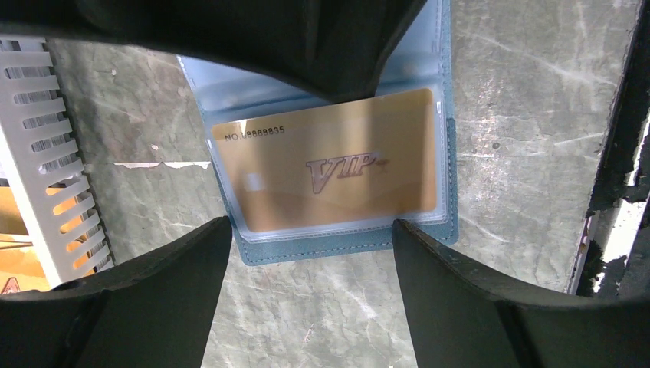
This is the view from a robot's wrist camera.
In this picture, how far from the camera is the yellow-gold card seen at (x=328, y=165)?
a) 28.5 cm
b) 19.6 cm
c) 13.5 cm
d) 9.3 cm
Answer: c)
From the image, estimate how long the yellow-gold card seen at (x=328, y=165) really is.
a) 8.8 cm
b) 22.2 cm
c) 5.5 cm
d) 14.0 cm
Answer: a)
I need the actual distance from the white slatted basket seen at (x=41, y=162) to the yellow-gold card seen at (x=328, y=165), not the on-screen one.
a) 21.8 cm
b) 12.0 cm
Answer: b)
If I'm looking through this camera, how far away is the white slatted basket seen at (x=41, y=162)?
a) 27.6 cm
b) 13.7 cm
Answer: b)
